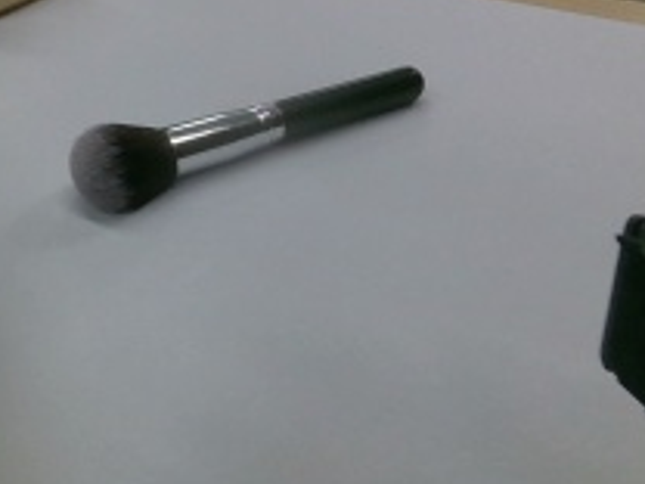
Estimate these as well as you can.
**Question:** Point (246,54) vs point (351,231), which is nearer the lens?
**Answer:** Point (351,231)

**Question:** quick q: point (110,131) farther from cam than point (162,442)? Return a boolean.
**Answer:** True

**Question:** From this vantage point, how far off is point (113,401) in cm? A rough figure will do.
**Answer:** 18 centimetres

**Question:** Depth to point (488,255), please. Answer in cm. A rough figure will do.
**Answer:** 24 centimetres

**Question:** depth of point (103,466)
Answer in cm. A rough figure will do.
**Answer:** 17 centimetres

